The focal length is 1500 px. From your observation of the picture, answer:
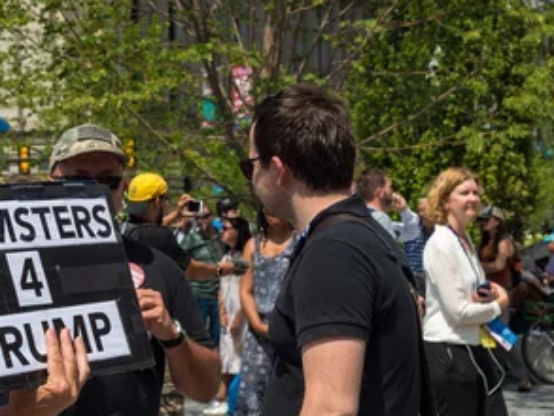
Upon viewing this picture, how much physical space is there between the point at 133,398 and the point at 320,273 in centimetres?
105

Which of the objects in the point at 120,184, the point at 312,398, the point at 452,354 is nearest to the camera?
the point at 312,398

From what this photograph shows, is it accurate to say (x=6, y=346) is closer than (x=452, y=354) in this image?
Yes

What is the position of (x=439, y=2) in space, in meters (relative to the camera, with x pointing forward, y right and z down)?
(15.44, 1.67, -2.11)

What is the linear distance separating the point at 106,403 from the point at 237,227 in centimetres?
996

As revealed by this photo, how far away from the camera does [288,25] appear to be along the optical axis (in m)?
16.2

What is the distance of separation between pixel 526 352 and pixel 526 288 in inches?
28.0

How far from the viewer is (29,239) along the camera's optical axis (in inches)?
120

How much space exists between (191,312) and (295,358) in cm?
108

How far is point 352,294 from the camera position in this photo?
3.43m

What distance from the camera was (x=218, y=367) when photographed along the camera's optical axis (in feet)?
14.8

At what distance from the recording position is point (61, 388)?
2.84 meters

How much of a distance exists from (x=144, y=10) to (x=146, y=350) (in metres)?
13.1

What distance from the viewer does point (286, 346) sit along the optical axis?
11.9ft

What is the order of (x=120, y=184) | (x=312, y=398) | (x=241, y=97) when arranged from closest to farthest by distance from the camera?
(x=312, y=398) → (x=120, y=184) → (x=241, y=97)

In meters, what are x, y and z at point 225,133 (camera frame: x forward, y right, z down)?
(16.05, -0.55, -0.80)

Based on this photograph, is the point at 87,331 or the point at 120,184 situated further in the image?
the point at 120,184

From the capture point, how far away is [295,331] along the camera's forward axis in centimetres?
355

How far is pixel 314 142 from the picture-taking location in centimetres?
361

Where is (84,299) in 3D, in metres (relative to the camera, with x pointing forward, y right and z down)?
(3.07, -0.40, 0.19)

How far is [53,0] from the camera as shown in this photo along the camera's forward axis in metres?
15.1

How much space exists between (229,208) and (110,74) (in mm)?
2173
